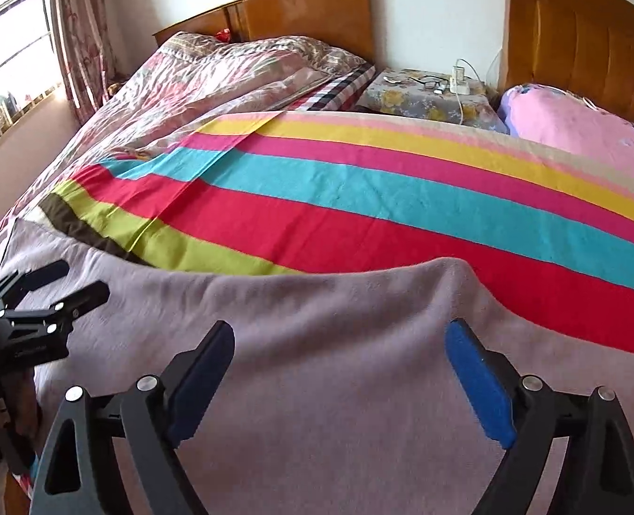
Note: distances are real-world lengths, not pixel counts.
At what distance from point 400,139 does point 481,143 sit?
9.6 centimetres

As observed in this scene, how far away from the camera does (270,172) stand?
29.2cm

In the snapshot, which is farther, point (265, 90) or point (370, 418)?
point (265, 90)

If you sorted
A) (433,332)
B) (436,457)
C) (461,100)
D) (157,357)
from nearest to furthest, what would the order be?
(436,457) < (433,332) < (157,357) < (461,100)

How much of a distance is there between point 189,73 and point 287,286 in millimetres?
1494

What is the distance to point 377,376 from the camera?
0.140 meters

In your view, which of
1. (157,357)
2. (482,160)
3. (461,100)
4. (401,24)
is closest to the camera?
(157,357)

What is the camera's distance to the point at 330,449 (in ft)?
0.398

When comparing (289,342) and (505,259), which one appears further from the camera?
(505,259)

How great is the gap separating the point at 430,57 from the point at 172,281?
140.9 centimetres

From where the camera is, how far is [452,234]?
0.671 ft

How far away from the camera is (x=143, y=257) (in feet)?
0.775

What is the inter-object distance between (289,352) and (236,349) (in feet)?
0.111

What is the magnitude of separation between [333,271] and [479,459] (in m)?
0.152

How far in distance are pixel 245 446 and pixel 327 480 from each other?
0.153 ft

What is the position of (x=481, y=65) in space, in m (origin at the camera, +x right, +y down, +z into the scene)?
(0.729, -0.872, 0.944)

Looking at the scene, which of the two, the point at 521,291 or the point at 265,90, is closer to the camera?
the point at 521,291

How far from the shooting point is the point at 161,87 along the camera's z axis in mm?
1159

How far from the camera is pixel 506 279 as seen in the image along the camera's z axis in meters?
0.171

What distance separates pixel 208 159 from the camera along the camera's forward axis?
0.338 m

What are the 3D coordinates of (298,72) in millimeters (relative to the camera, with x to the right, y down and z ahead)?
(-86, -734, 986)

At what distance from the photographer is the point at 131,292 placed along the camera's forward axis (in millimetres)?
207

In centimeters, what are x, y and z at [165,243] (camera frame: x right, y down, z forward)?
(-14.0, -1.1, 24.2)
